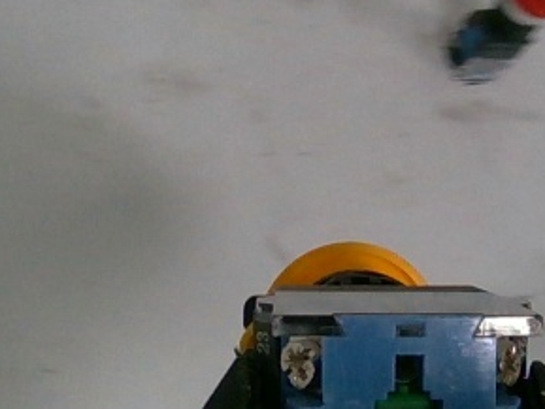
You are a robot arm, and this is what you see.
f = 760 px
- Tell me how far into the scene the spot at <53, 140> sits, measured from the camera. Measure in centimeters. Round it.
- 36cm from the camera.
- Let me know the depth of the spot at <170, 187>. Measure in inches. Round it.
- Estimated at 14in.
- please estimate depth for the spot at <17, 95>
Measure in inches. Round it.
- Its depth is about 14in.
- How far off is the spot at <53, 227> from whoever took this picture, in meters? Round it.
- The depth is 0.34m.
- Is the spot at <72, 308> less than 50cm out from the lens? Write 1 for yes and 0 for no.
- 1
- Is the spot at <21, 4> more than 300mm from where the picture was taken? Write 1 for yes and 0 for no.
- 1
